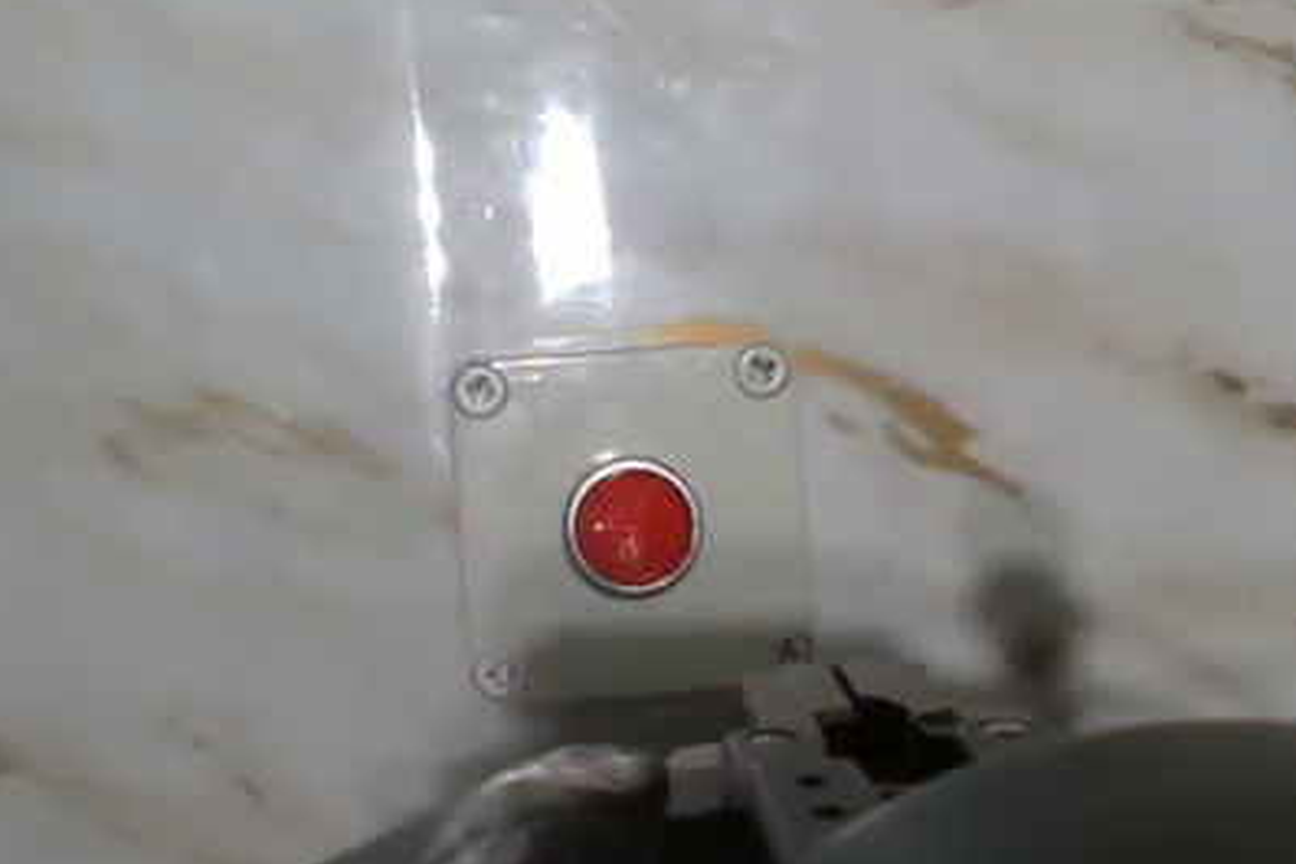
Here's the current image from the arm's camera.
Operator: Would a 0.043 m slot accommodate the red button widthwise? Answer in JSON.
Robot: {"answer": true}
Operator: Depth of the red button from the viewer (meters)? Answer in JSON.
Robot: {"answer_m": 0.304}
